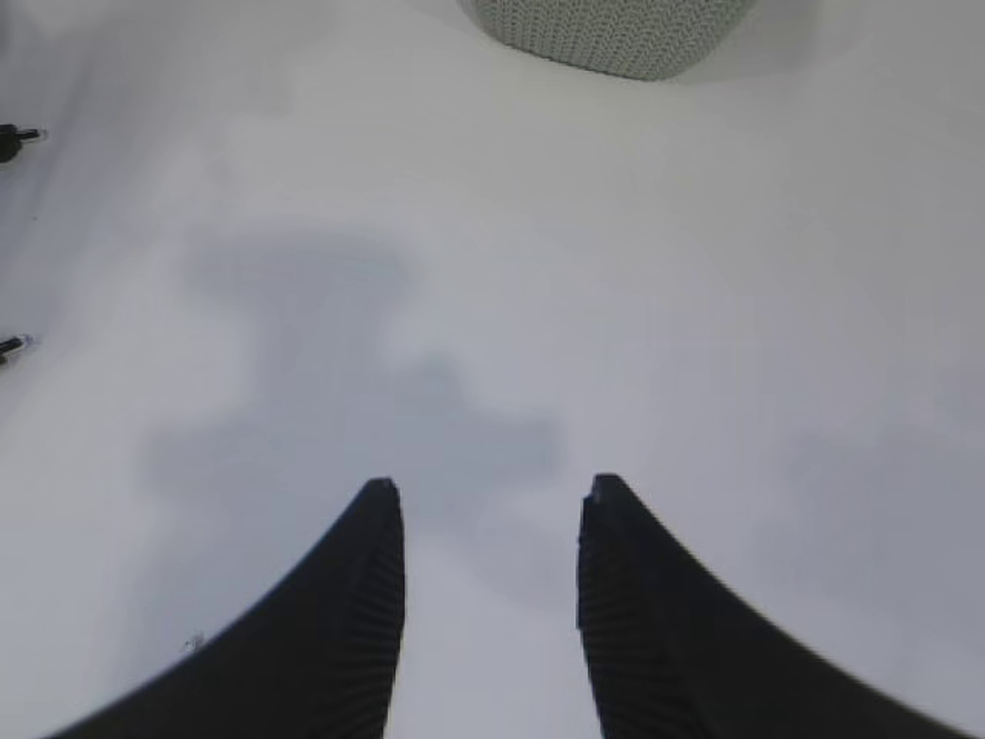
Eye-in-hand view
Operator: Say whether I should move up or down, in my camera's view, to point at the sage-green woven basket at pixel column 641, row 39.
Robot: Up
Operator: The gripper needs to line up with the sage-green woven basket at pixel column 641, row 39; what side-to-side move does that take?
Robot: Right: 7.7 cm
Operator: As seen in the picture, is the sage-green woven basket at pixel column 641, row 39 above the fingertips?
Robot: Yes
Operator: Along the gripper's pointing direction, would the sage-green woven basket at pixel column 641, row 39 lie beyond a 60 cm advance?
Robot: No
